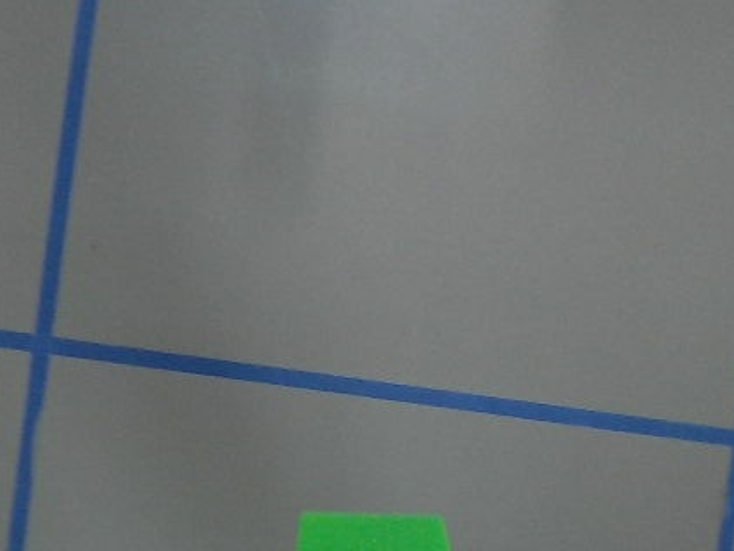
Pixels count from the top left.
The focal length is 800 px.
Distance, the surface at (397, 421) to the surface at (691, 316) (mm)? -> Straight line: 179 millimetres.
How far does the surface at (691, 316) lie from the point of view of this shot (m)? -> It's about 0.473 metres away.
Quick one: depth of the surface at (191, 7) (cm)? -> That's 43.3 centimetres.
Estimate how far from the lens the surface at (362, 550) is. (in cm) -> About 15.8 centimetres.
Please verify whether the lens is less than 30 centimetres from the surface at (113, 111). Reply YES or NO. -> NO
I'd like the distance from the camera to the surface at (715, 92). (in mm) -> That's 469 millimetres.
